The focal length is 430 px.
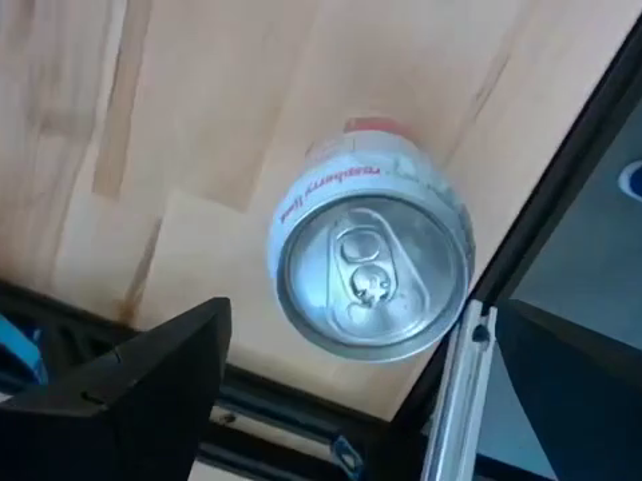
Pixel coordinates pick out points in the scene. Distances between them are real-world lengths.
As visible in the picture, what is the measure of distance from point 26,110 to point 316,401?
24.7 cm

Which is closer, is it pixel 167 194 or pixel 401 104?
pixel 401 104

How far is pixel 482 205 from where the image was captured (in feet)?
0.777

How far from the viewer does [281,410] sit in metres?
0.286

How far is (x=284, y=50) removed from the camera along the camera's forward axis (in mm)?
215

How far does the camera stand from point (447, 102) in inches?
8.59

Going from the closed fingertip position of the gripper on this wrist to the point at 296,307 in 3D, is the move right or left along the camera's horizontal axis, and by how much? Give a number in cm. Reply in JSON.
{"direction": "left", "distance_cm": 1.9}

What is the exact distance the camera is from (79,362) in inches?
9.60

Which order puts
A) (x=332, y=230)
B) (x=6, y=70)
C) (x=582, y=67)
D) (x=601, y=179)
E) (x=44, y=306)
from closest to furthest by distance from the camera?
(x=332, y=230)
(x=582, y=67)
(x=6, y=70)
(x=44, y=306)
(x=601, y=179)

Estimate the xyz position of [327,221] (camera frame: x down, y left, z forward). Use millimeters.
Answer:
(-5, -2, 119)

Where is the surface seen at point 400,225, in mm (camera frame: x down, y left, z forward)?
(-4, -22, 117)

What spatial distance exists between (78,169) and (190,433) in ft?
0.704

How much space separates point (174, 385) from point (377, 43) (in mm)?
189

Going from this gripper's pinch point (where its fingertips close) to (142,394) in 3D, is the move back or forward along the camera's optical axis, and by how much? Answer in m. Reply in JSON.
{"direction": "back", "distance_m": 0.043}

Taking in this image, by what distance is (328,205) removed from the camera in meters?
0.118

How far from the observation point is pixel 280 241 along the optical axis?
124 mm

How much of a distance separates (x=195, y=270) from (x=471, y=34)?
19.9 cm

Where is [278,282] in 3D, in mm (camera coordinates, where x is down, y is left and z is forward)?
(12, 12, 125)

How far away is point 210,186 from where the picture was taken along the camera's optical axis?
9.68 inches

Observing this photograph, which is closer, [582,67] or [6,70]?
[582,67]

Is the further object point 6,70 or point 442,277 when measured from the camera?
point 6,70

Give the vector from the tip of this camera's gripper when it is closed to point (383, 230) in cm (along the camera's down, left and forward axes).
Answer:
(-2.3, -0.5, 0.8)

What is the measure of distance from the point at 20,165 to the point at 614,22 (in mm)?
319

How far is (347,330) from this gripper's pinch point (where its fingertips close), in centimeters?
1.8

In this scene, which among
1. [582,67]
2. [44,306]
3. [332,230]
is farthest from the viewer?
[44,306]

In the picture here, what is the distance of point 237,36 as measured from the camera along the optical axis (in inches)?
8.46

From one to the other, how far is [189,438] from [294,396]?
0.220 meters
